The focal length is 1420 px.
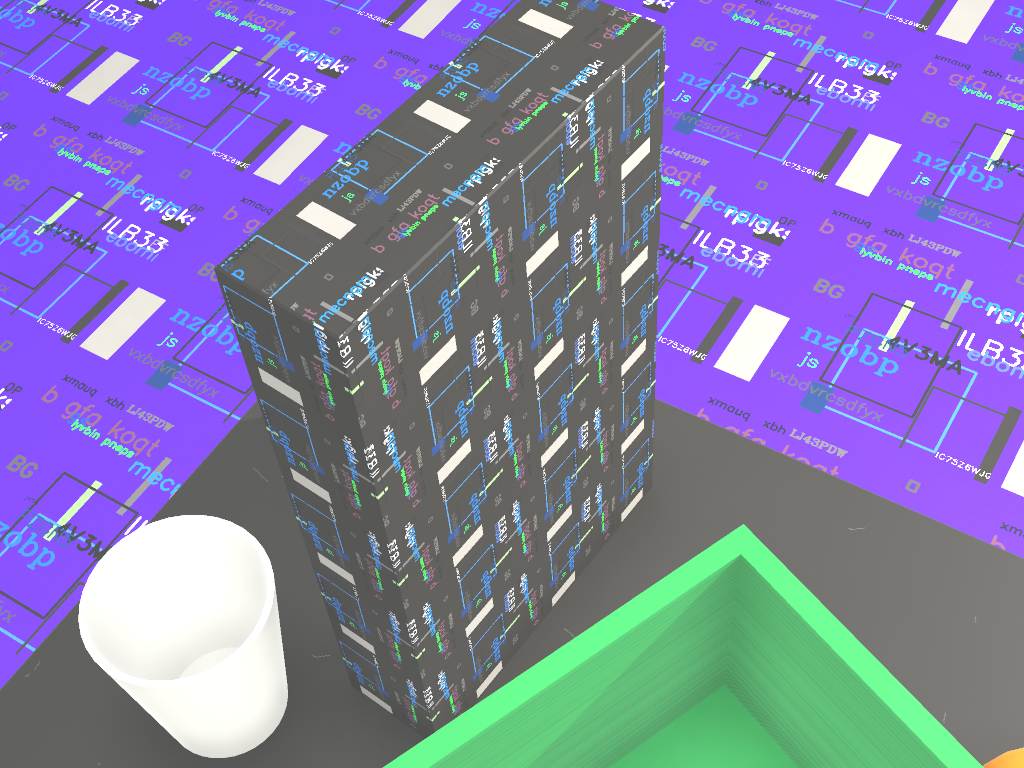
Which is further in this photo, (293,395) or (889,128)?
(889,128)

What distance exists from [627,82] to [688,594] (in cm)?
20.4

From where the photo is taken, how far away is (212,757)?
66.0cm

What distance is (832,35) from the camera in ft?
7.63

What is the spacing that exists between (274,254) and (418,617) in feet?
0.60

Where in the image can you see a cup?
(187, 627)

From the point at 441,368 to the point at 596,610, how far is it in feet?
0.81

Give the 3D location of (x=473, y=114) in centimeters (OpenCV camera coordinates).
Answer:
(-1.3, -9.2, 48.4)

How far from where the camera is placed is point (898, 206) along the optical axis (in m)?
2.08

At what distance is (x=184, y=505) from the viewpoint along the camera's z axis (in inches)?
29.51

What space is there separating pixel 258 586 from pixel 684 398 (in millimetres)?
1295

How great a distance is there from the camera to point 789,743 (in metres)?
0.63

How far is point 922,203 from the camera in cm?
207.9

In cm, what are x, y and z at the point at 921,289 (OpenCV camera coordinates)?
(57.0, -13.2, 197.6)

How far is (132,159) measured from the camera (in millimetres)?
2242

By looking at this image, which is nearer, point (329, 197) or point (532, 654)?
point (329, 197)

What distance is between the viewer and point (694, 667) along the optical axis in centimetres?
62.5

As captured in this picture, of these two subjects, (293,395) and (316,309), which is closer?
(316,309)
